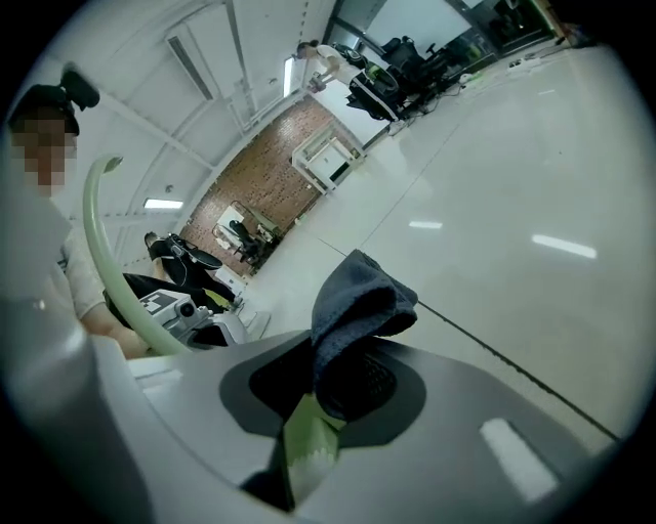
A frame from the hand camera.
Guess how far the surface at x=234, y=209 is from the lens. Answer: Roughly 3.44 m.
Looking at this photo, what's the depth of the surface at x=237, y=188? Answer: Roughly 3.44 m.
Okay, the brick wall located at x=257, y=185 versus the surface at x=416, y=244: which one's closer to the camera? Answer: The surface at x=416, y=244.
